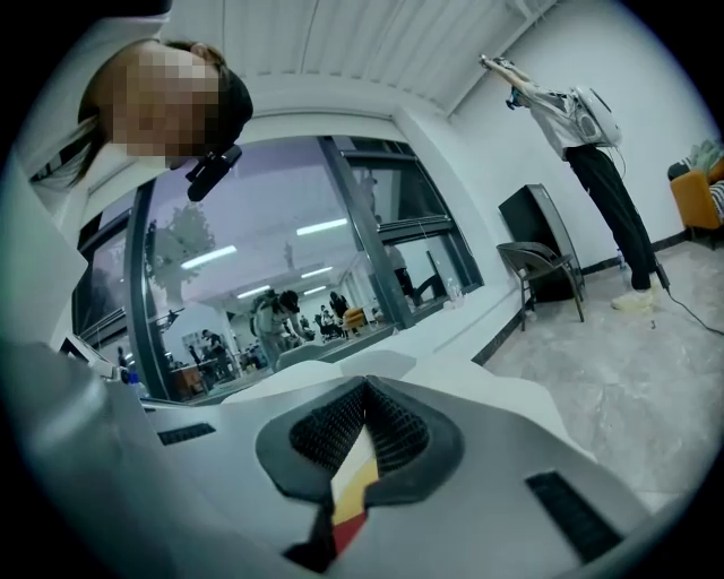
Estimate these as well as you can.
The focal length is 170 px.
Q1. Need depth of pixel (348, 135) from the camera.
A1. Seen from the camera, pixel (348, 135) lies at a depth of 1.36 metres.

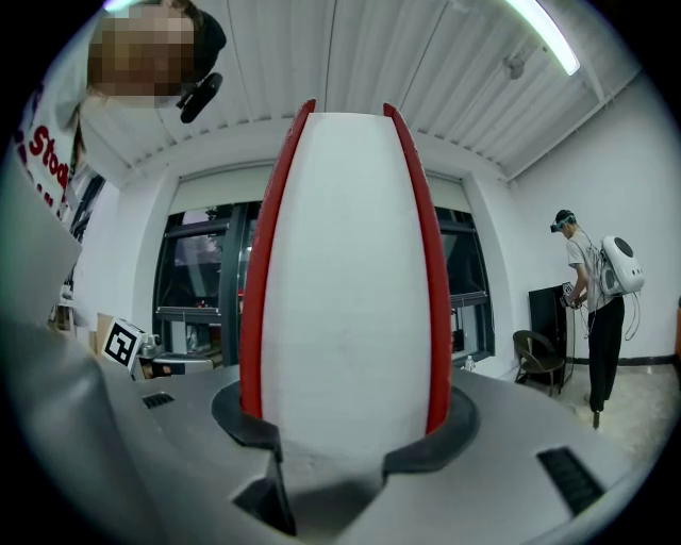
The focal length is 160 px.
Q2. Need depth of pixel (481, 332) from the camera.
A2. Seen from the camera, pixel (481, 332) lies at a depth of 1.59 metres.

